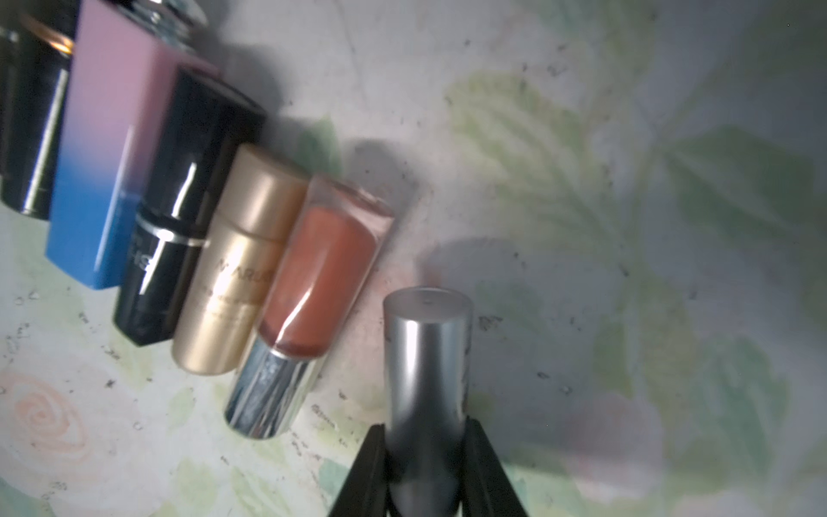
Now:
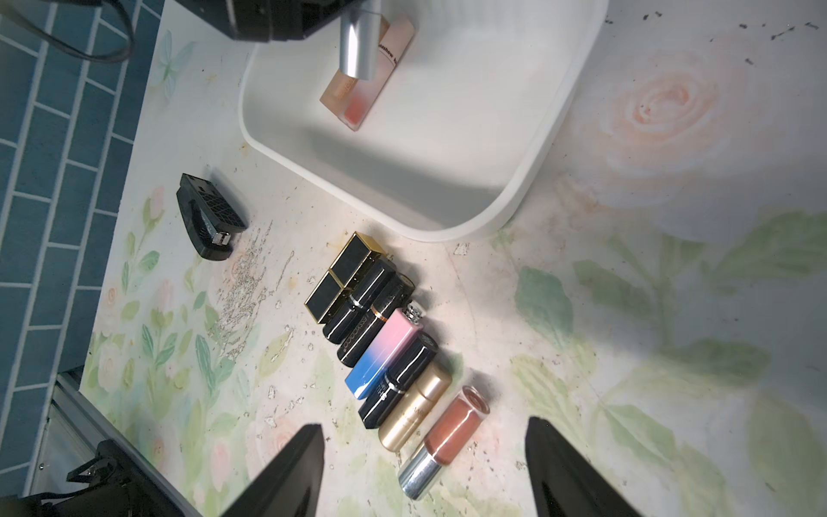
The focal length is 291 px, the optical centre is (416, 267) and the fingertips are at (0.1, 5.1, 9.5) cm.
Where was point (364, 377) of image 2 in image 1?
[90, 233]
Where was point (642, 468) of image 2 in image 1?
[734, 258]
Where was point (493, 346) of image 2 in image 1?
[403, 74]
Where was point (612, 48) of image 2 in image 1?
out of view
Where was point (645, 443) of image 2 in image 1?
[747, 205]
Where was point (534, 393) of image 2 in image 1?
[508, 164]
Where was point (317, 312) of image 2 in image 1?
out of view
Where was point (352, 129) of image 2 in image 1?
out of view
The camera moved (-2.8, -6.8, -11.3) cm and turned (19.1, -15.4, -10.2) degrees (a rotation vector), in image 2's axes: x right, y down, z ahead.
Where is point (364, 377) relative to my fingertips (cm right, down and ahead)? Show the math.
Match in image 1: (90, 233)
Lens distortion: small
Corrected for the turn = (90, 233) rotated by (-19.1, 15.4, 10.2) degrees = (231, 288)
Disparity in x = 231 - 364 = -133 px
Pixels from centre = 231 - 416 = -185 px
Depth = (focal length * move right - pixels from centre * move ahead) / disparity = (291 * (-2.8) - (-185) * (-11.3)) / (-133) = (-814.8 - 2090.5) / (-133) = -2905.3 / (-133) = 21.8 cm
Right of the camera ~ -3.9 cm
Down from the camera ~ 7.7 cm
Offset = (right, down, depth) - fingertips = (-3.9, 7.7, 21.8) - (0.1, 5.1, 9.5) = (-4.0, 2.6, 12.3) cm
Between the fingers? no
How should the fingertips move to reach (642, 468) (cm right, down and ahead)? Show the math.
Match in image 1: (734, 258)
Lens distortion: small
Corrected for the turn = (734, 258) rotated by (-19.1, 15.4, 10.2) degrees = (1030, 487)
Disparity in x = 1030 - 642 = 388 px
Pixels from centre = 1030 - 416 = 614 px
Depth = (focal length * move right - pixels from centre * move ahead) / disparity = (291 * (-2.8) - 614 * (-11.3)) / 388 = (-814.8 - (-6938.2)) / 388 = 6123.4 / 388 = 15.8 cm
Right of the camera ~ 12.3 cm
Down from the camera ~ 10.2 cm
Offset = (right, down, depth) - fingertips = (12.3, 10.2, 15.8) - (0.1, 5.1, 9.5) = (12.2, 5.1, 6.3) cm
Between the fingers? no
